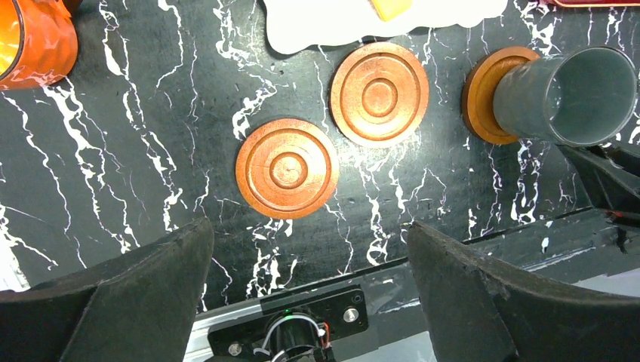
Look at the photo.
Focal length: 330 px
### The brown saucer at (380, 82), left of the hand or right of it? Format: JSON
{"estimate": "right"}

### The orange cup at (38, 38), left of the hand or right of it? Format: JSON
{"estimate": "left"}

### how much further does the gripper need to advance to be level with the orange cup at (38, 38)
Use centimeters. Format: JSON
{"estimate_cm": 14}

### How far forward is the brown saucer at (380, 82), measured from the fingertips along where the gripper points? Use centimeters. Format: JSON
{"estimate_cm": 22}

